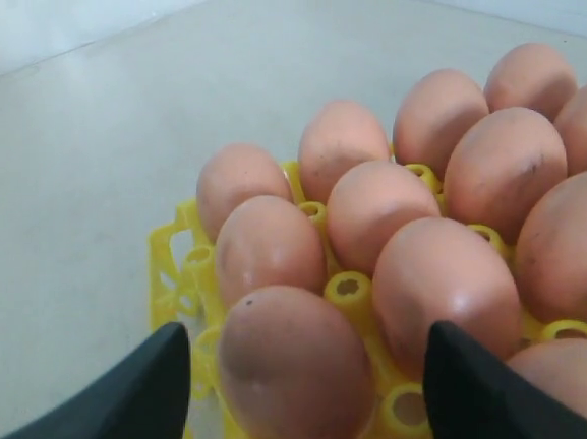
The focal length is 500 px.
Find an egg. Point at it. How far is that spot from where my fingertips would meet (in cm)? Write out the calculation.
Where the fingertips would meet: at (311, 356), depth ≈ 12.0 cm
Egg: at (295, 370), depth ≈ 12.4 cm
Ahead = object depth - fingertip depth = 12.4 - 12.0 = 0.4 cm
Right of the fingertips ≈ -0.4 cm
Down from the fingertips ≈ 0.4 cm
Straight-line distance = √(ahead² + right² + down²) = √(0.4² + (-0.4)² + 0.4²) = 0.7 cm
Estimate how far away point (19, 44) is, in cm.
66.6
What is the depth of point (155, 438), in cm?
9.4
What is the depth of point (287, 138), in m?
0.368
